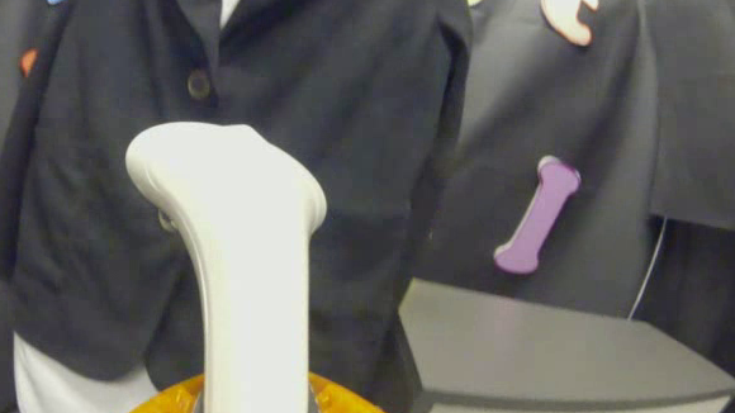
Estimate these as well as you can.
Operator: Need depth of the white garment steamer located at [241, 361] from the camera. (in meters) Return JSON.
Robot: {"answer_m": 0.105}
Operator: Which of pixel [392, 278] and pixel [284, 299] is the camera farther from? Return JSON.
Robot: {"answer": "pixel [392, 278]"}
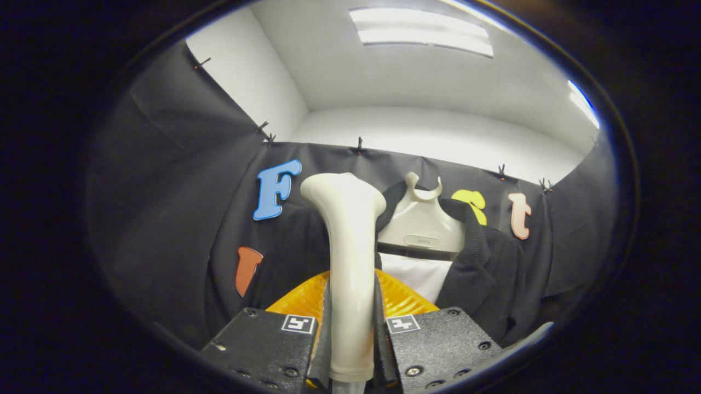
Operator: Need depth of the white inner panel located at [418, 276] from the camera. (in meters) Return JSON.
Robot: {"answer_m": 0.173}
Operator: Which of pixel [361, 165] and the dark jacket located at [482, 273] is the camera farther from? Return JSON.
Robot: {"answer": "pixel [361, 165]"}
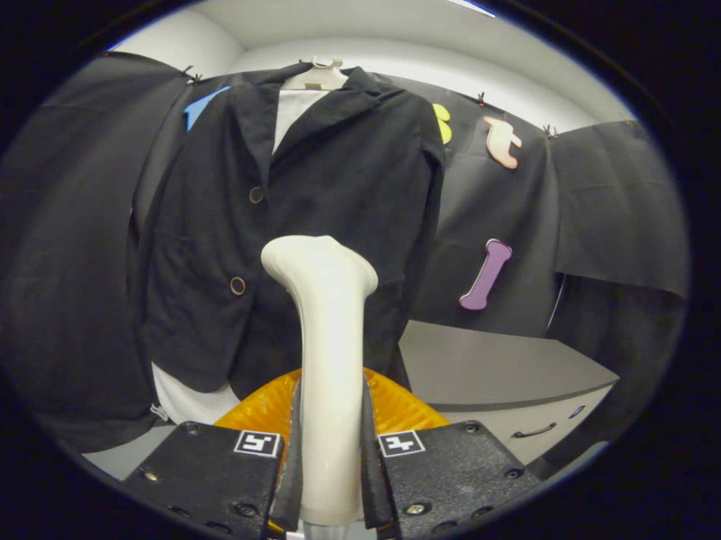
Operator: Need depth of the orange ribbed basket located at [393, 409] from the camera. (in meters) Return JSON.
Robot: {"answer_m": 0.093}
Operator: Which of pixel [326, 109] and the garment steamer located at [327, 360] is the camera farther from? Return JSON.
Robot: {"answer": "pixel [326, 109]"}
